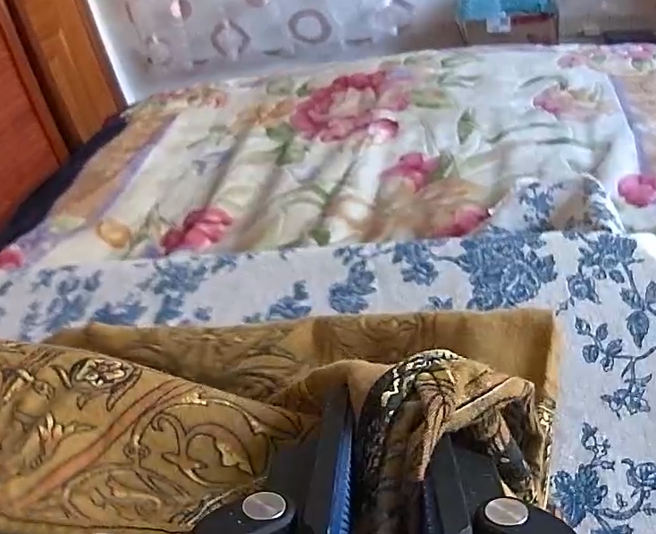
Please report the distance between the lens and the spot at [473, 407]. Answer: Approximately 9.4 cm.
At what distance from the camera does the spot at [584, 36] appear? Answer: Approximately 159.1 cm.
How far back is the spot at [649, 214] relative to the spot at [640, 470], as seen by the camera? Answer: Approximately 48.0 cm.
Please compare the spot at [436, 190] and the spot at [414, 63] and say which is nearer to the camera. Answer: The spot at [436, 190].
